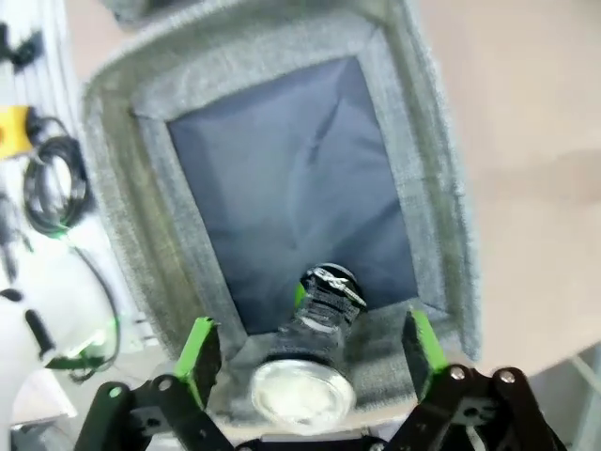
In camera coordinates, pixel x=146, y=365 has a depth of 19.9 inches.
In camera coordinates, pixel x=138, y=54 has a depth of 7.3 inches.
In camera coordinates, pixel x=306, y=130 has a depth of 9.9 inches.
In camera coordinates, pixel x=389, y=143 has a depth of 9.6 inches.
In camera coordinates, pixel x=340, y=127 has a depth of 9.8 inches.
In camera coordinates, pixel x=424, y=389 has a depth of 4.0 inches.
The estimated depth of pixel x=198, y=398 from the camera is 4.0 inches.
